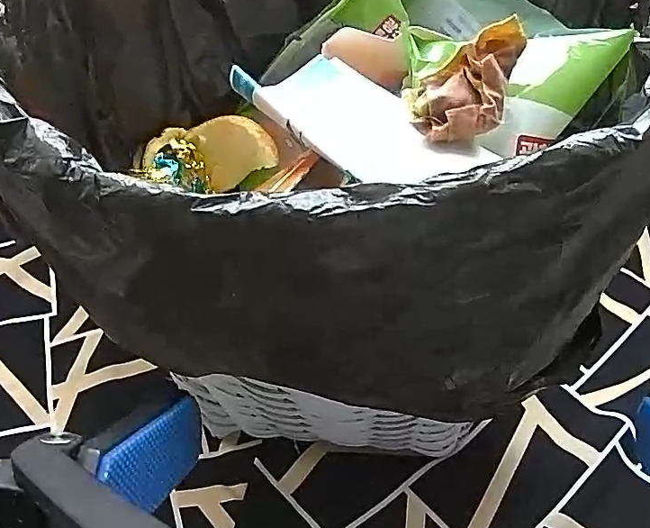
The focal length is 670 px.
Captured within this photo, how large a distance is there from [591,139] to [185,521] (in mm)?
269

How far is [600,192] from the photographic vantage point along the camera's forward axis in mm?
141

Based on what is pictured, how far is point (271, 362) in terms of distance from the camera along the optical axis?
18.9 centimetres

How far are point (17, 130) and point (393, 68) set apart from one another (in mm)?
156

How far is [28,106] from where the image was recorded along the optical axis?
21.3 centimetres

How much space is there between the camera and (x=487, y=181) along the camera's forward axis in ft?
0.423

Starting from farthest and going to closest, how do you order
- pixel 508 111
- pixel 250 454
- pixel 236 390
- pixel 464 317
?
pixel 250 454 → pixel 236 390 → pixel 508 111 → pixel 464 317

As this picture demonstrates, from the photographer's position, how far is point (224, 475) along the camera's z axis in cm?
33.0

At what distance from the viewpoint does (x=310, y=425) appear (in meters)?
0.305

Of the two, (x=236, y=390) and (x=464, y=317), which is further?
(x=236, y=390)

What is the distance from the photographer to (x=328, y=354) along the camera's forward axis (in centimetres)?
17.8

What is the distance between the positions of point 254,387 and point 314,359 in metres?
0.081

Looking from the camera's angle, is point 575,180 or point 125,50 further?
point 125,50

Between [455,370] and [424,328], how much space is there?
0.030 meters

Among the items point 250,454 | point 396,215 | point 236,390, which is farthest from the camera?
point 250,454

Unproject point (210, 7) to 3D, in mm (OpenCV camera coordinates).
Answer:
(-67, -141, 353)

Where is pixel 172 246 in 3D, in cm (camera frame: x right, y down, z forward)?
(-3.3, -0.4, 14.4)

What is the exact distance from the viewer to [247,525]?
1.023 ft

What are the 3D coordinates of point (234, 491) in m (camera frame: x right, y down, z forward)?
(-0.048, 0.114, 0.324)

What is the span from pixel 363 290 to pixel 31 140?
87 millimetres

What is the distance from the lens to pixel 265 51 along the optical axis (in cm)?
37.7

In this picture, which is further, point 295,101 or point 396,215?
point 295,101

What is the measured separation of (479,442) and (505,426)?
0.018 metres
